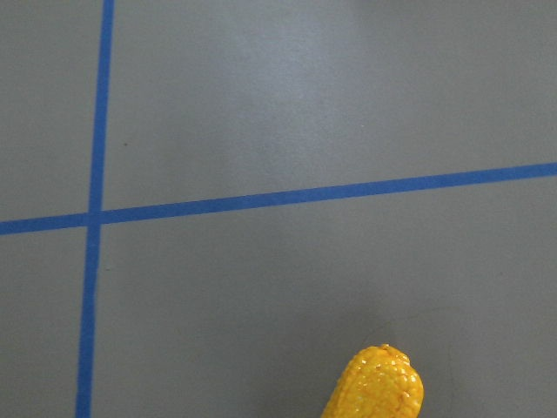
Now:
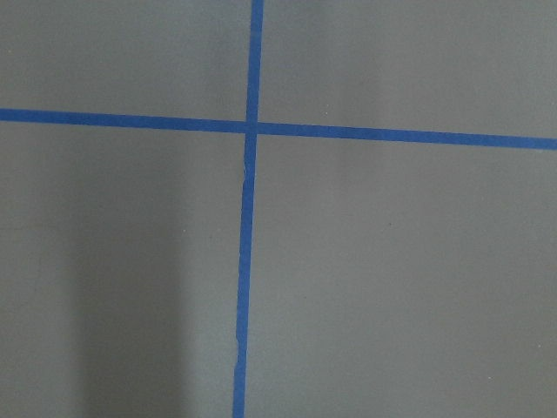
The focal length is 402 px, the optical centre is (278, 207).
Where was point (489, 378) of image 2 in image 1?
out of view
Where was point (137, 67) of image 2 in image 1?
[467, 115]
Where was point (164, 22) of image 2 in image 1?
[479, 68]
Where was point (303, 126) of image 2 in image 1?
out of view
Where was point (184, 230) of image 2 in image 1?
out of view
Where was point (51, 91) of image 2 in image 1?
[384, 156]
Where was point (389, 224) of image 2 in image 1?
out of view
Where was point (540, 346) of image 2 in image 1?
out of view
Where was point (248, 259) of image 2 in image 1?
out of view
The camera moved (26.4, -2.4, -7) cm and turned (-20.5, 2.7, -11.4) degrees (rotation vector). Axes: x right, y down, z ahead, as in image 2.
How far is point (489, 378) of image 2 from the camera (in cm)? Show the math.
Same point in image 1: out of view, so can't triangulate
Estimated depth ~ 37.7 cm
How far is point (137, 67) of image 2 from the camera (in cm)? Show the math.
Same point in image 1: (467, 115)
Lens distortion: small
With the camera's turn undone = (467, 115) rotated by (20.5, -2.7, 11.4) degrees = (501, -6)
Parallax in x = 501 - 137 = 364 px
Pixels from centre = 501 - 278 = 223 px
Depth = (focal length * move right - pixels from centre * move ahead) / parallax = (402 * 26.4 - 223 * (-7)) / 364 = (10612.8 - (-1561)) / 364 = 12173.8 / 364 = 33.4 cm
